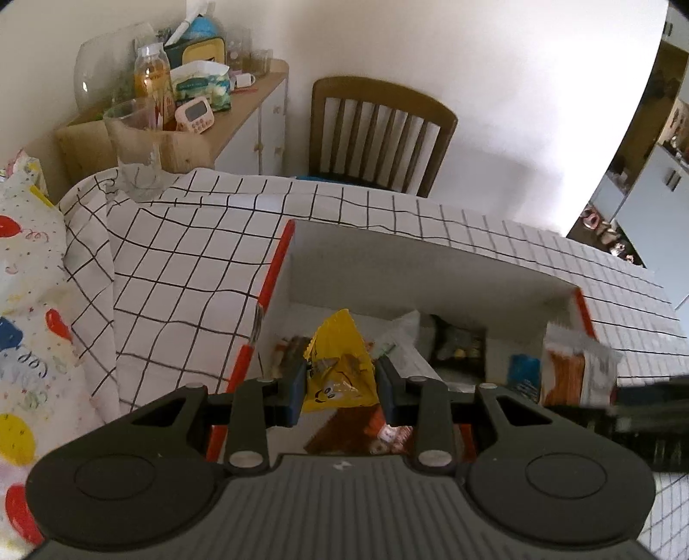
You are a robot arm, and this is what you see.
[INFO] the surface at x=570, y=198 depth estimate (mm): 1039
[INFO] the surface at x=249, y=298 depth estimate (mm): 309
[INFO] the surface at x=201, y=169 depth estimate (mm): 421
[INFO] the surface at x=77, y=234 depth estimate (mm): 290
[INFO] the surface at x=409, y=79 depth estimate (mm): 803
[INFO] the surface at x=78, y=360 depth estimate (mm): 209
